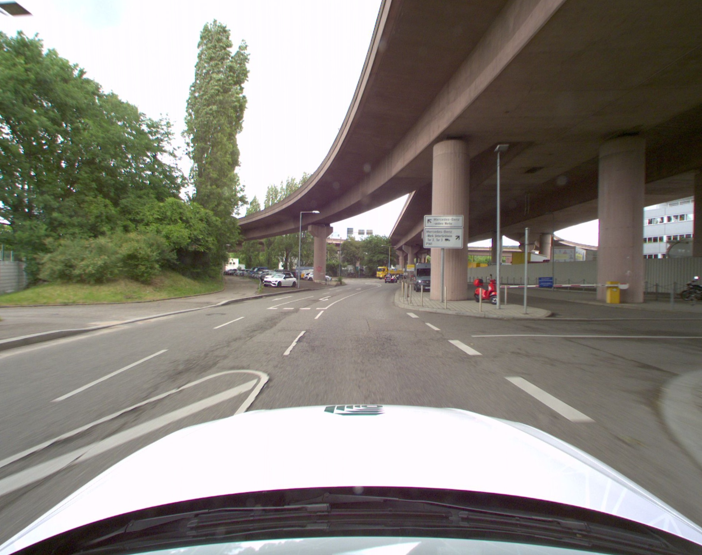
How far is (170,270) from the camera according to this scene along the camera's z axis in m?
25.1

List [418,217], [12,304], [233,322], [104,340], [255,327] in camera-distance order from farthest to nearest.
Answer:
[418,217]
[12,304]
[233,322]
[255,327]
[104,340]

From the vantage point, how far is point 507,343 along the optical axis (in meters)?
8.02

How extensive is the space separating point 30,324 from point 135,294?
29.5ft

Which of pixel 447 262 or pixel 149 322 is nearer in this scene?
pixel 149 322

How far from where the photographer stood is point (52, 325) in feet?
33.7

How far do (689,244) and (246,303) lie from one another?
32274mm

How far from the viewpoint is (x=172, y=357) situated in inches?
270

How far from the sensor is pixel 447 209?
19021 millimetres

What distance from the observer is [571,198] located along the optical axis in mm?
41584

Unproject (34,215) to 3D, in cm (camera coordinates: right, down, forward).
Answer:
(-2449, -473, 2726)

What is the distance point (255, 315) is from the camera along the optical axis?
46.2 feet

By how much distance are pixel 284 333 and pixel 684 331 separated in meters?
11.6

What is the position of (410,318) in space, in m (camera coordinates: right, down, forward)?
(2.10, 1.43, 12.80)

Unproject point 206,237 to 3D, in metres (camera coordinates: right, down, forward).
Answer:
(-10.84, -2.99, 26.48)

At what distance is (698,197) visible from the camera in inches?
995

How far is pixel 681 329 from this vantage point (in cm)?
1091

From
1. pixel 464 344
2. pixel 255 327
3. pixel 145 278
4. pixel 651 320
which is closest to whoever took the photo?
pixel 464 344

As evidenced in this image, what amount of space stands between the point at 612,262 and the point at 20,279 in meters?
34.4

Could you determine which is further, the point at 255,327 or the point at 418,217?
the point at 418,217

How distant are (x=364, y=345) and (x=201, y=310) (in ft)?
38.3

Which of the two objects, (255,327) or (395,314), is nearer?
(255,327)

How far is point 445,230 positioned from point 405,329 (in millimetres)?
9266
